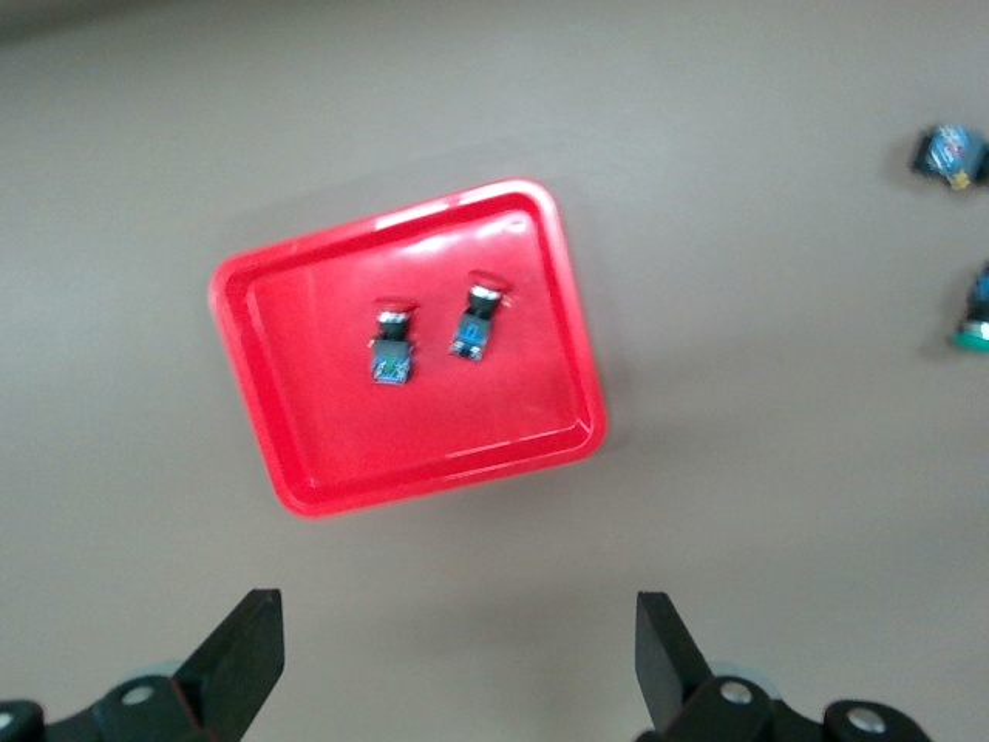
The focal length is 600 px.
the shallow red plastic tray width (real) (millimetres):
331
